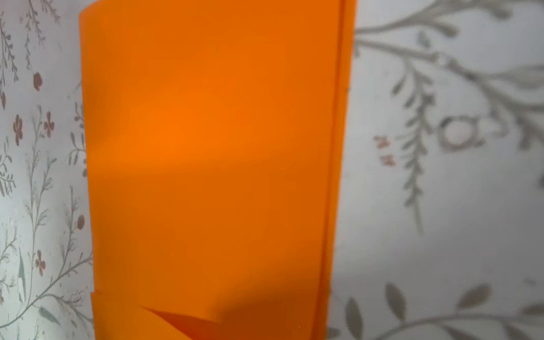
How far from the camera would you say the spot at pixel (206, 277) is? Round it. Don't use digits. -> Ten centimetres.
Which has the larger distance to the camera, the spot at pixel (23, 78) or the spot at pixel (267, 2)? -> The spot at pixel (23, 78).
Depth-wise, the spot at pixel (317, 312) or the spot at pixel (68, 330): which comes first? -> The spot at pixel (317, 312).
From where this photo was taken, how far away is the spot at pixel (470, 277)? Round it. Don't use digits. -> Seven centimetres.
